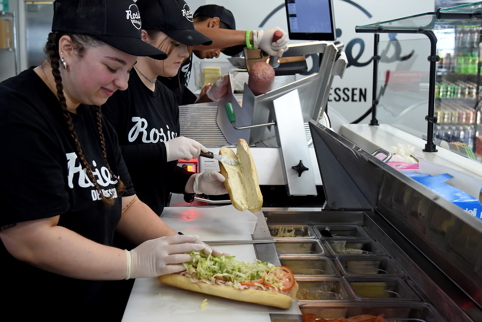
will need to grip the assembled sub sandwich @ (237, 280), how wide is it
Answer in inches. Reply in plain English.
Side to side, the width of the assembled sub sandwich @ (237, 280) is about 3.4 inches.
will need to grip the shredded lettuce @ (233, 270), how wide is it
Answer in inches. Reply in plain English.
Side to side, the width of the shredded lettuce @ (233, 270) is about 2.6 inches.
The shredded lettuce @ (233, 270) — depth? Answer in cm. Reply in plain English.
Relative to the camera, the shredded lettuce @ (233, 270) sits at a depth of 141.6 centimeters.
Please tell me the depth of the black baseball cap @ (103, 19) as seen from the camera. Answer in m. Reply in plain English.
In this image, the depth of the black baseball cap @ (103, 19) is roughly 1.249 meters.
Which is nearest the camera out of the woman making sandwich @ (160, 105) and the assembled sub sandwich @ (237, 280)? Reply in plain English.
Comparing how far the woman making sandwich @ (160, 105) and the assembled sub sandwich @ (237, 280) are from the camera, the nearer is the assembled sub sandwich.
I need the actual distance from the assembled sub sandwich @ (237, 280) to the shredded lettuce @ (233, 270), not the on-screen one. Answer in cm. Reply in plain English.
The vector from the assembled sub sandwich @ (237, 280) to the shredded lettuce @ (233, 270) has a length of 3.8 centimeters.
